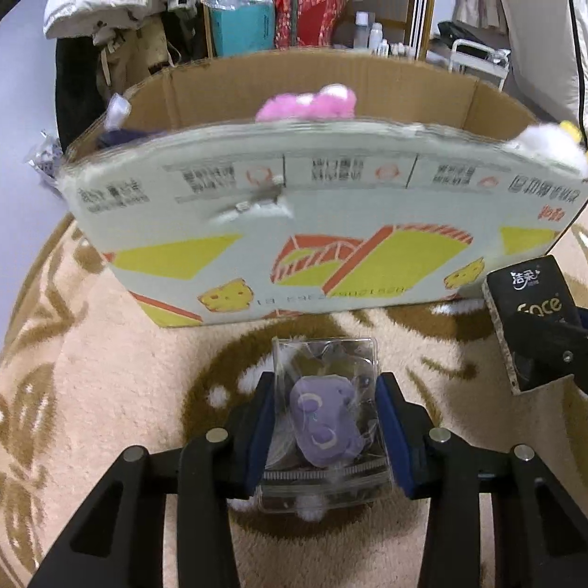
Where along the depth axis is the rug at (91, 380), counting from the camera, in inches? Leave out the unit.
4
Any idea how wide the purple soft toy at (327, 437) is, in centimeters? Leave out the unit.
2
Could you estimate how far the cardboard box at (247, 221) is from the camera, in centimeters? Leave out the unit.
9
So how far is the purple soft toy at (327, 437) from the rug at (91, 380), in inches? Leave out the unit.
5
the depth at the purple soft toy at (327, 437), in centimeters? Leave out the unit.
10
